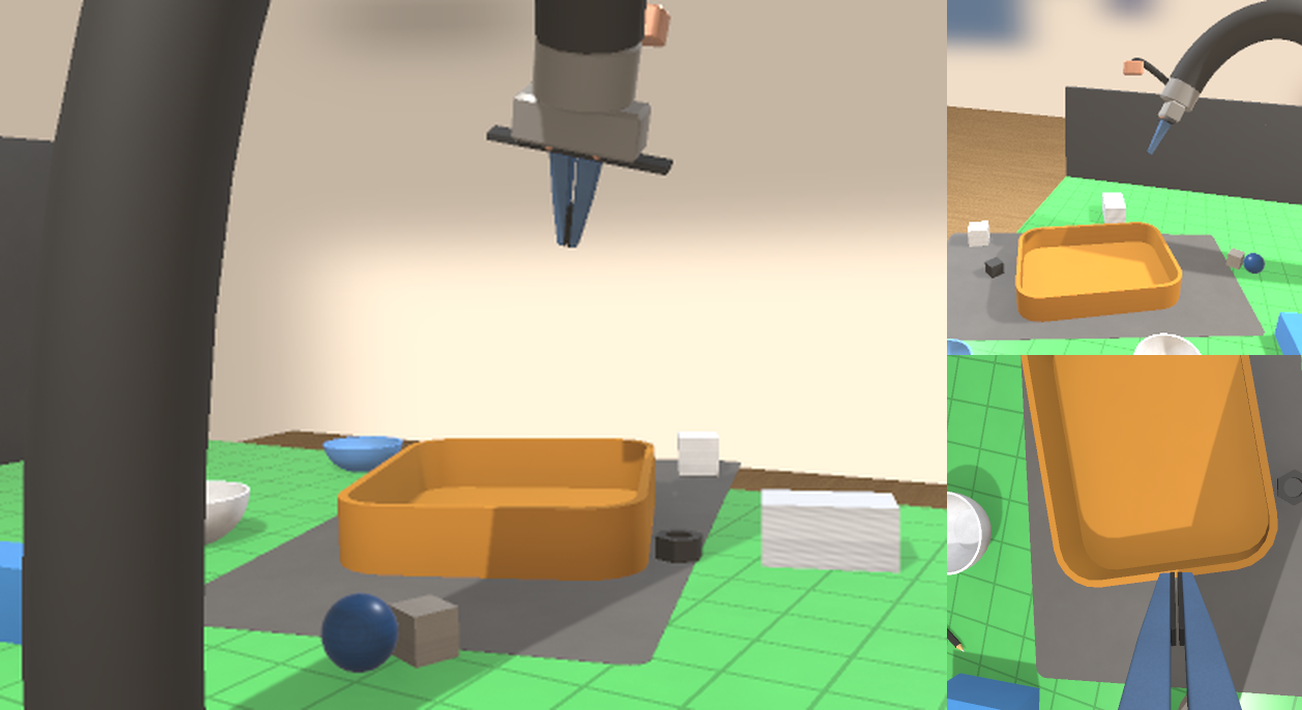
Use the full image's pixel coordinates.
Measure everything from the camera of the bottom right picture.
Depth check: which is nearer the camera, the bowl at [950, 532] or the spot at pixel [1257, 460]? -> spot at pixel [1257, 460]
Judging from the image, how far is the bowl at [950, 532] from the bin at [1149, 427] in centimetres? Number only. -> 29.5
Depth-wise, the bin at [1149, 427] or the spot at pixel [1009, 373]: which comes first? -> bin at [1149, 427]
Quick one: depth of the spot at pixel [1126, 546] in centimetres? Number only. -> 41.2
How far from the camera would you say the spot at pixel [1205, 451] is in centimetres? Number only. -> 36.2
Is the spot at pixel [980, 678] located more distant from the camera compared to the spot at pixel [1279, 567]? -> Yes.
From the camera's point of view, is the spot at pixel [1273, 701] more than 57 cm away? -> No.
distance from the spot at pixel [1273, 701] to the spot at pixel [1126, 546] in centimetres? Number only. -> 23.4
